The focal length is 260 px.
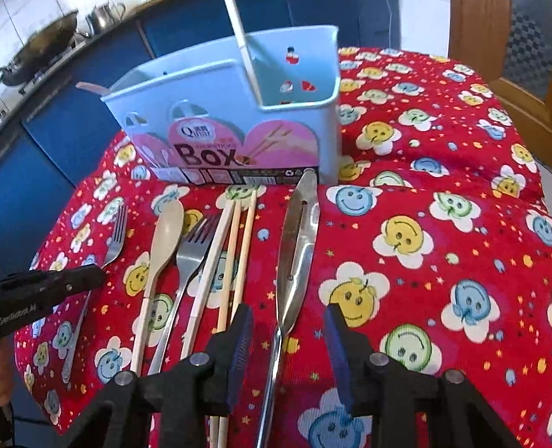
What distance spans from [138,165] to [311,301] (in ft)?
0.926

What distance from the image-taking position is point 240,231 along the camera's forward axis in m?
0.178

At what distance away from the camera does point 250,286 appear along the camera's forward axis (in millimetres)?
154

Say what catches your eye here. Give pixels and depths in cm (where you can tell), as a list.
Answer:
- beige spoon (163, 240): 18.3 cm
- white stick (240, 37): 15.4 cm
- red smiley-print cloth (433, 269): 13.1 cm
- wooden door (539, 37)

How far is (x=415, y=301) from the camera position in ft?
0.405

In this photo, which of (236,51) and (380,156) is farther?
(380,156)

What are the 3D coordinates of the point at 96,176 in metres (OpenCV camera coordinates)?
(-0.274, -0.078, 0.323)

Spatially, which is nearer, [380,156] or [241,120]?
[241,120]

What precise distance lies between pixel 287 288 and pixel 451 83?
13.52 inches

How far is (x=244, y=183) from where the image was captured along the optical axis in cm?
21.4

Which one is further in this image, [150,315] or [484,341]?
[150,315]

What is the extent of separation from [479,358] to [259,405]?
124 millimetres

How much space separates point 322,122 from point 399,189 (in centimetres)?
7.3

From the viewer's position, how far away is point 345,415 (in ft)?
0.318

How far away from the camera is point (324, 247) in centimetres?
15.8

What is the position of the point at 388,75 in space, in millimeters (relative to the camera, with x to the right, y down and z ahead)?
(144, -199, 277)

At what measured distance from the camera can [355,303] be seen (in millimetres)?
133

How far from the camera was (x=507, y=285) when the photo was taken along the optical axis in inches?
4.31
